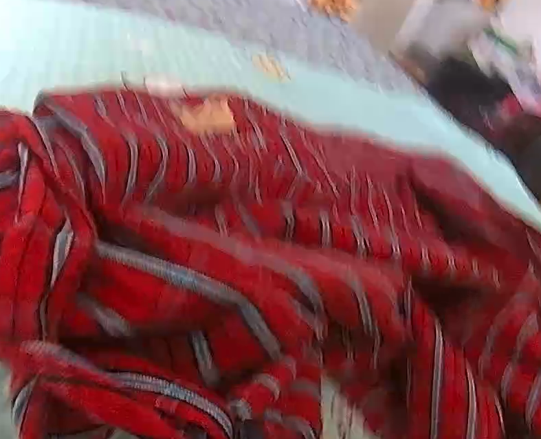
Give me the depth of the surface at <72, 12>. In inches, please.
30.0 in

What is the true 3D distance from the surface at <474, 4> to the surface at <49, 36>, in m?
2.317 m

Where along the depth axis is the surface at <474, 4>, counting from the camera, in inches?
90.6 in

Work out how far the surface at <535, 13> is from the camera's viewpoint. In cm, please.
212.0 cm

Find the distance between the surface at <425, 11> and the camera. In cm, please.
248.0 cm

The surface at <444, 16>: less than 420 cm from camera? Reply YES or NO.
YES

